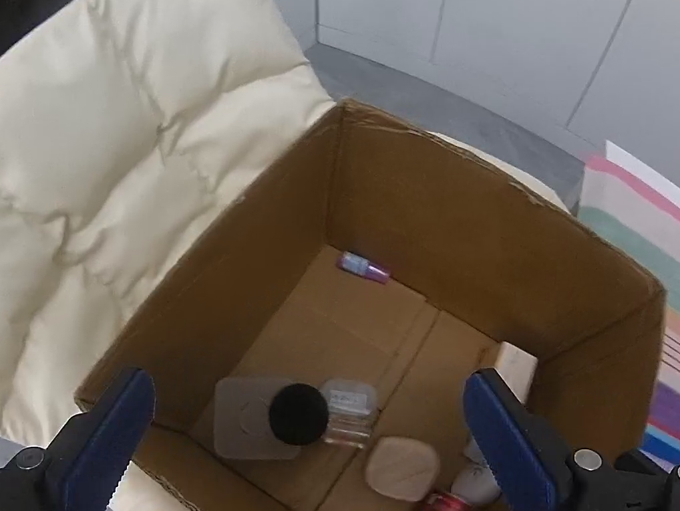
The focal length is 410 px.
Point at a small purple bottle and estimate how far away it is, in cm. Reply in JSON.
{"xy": [364, 268], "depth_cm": 43.9}
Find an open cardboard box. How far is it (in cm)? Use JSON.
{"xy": [444, 217], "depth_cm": 32.5}
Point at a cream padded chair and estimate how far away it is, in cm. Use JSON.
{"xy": [57, 183], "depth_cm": 29.6}
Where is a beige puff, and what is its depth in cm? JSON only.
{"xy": [404, 467], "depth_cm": 34.4}
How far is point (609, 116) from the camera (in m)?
0.886
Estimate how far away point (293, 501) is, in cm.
34.1
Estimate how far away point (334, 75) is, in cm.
124.2
